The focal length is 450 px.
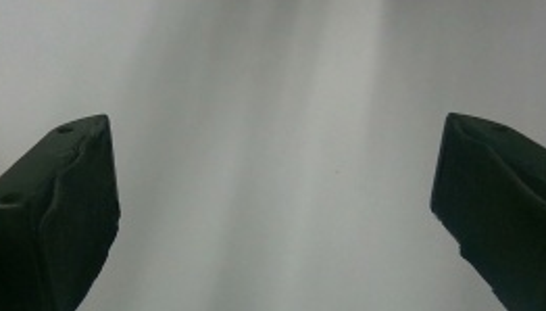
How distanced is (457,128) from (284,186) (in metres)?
0.13

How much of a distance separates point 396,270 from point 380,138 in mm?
67

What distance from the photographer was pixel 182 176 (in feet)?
0.73

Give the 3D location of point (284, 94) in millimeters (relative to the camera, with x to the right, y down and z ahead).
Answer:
(6, -32, 243)

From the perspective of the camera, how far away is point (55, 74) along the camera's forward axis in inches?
9.37

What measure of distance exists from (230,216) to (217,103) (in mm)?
61

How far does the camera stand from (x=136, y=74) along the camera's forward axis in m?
0.24

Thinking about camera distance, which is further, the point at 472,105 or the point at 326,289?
the point at 472,105

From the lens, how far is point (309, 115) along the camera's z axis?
24.0cm

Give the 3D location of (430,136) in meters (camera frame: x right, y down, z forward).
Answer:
(0.081, -0.010, 0.241)

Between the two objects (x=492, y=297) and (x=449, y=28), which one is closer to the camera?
(x=492, y=297)

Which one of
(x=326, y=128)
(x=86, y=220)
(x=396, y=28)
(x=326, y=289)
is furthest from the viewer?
(x=396, y=28)

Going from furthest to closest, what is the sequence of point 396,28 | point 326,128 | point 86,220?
point 396,28 > point 326,128 > point 86,220

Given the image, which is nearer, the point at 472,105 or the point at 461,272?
the point at 461,272

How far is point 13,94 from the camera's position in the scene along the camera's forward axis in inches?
9.12

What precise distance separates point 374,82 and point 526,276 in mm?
181

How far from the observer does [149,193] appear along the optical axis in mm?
218

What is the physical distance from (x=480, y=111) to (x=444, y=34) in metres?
0.05

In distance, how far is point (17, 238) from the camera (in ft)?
0.22

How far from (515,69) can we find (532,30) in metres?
0.03

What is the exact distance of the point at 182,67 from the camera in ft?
0.80

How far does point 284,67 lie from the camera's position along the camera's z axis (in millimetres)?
249

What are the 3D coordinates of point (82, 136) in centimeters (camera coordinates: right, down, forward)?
(-3.8, -0.4, 8.7)
